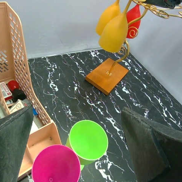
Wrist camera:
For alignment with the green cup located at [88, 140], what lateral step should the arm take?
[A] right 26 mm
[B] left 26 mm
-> A
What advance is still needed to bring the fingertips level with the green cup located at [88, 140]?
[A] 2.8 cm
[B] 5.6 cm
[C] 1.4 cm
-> B
